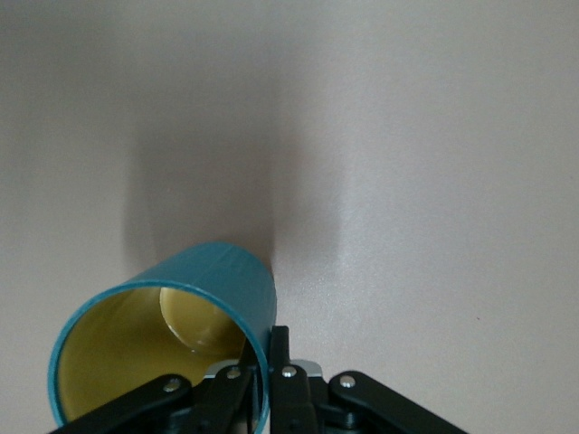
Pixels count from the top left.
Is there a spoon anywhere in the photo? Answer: No, there is no spoon in the photo.
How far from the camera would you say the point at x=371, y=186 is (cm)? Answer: 21.4 centimeters
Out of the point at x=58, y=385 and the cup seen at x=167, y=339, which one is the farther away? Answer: The cup seen at x=167, y=339
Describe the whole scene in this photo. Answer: A black gripper at the bottom of the view is holding a cup that is blue on the outside and yellow on the inside. Behind it is a plain, pale grey surface with a soft shadow cast across it.
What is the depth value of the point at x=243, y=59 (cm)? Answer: 20.2 centimeters
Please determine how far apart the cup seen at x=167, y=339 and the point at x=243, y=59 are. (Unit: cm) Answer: 16.7 centimeters
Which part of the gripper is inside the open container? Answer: One of the gripper's black fingers is inside it.
